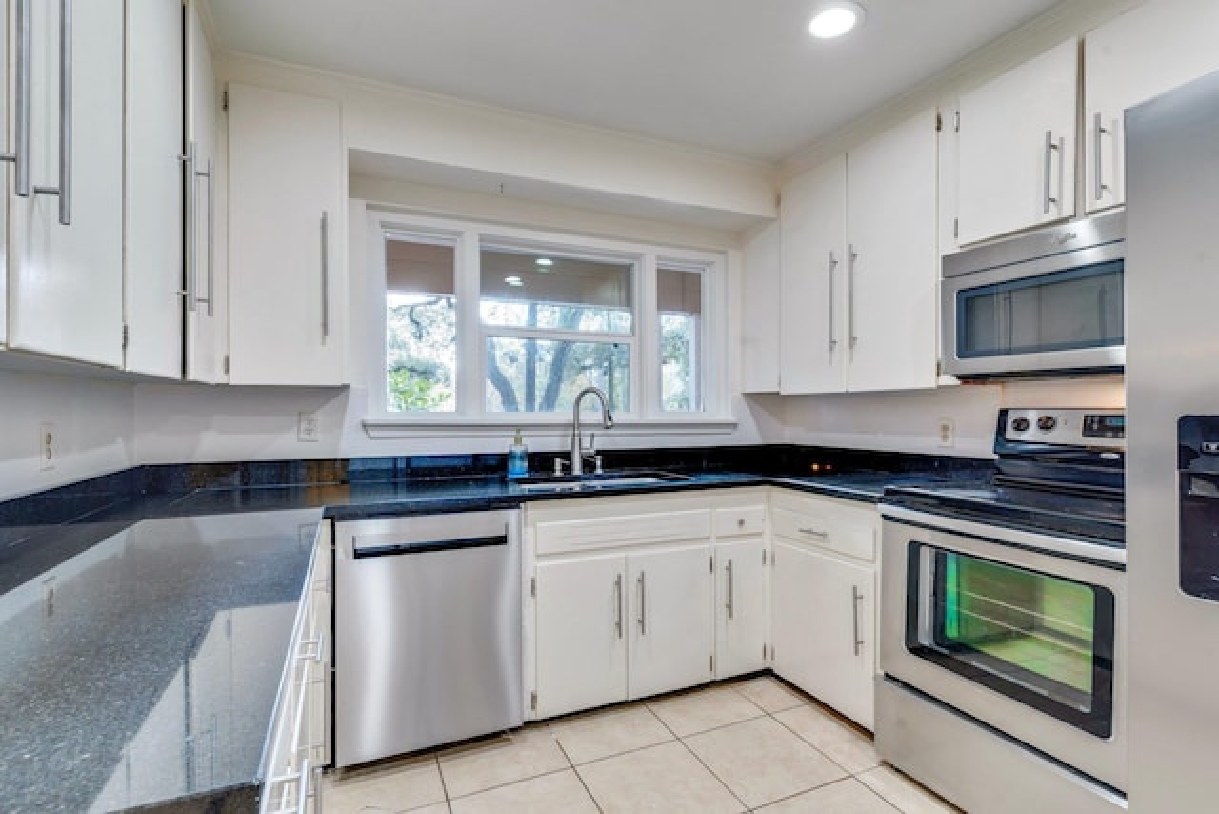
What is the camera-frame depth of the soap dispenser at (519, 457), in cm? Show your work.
Edges: (516, 429), (516, 480)
True size parallel to the image plane ≈ 22.0 cm
Size in the image = 480 − 429 = 51 px
Focal length ≈ 590 px
Distance from the camera = focal length × true size / size in the image = 590 × 22.0 / 51 = 254.5 cm
